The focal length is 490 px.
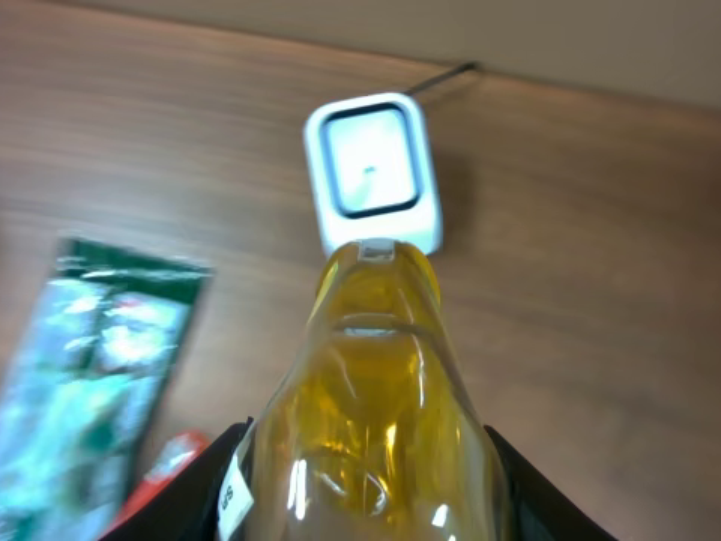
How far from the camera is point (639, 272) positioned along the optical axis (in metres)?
0.416

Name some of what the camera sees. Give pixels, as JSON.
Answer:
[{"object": "yellow bottle", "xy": [376, 406]}]

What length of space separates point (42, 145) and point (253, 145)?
0.729 feet

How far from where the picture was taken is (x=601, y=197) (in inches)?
17.14

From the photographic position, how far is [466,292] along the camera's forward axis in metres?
0.423

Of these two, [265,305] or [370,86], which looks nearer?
[265,305]

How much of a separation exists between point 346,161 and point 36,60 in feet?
1.309

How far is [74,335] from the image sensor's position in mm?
427

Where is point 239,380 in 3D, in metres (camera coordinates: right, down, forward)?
(-0.104, 0.095, 0.419)

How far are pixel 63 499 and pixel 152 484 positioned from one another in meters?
0.077

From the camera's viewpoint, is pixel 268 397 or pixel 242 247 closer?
pixel 268 397

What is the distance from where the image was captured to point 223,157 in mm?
477

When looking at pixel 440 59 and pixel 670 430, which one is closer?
pixel 670 430

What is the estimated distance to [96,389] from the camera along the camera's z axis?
41.3 cm

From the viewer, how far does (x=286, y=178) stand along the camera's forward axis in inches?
18.32

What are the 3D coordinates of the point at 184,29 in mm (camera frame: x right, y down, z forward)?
(-190, -260, 521)

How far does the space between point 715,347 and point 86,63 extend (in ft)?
2.180

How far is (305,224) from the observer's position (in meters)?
0.451
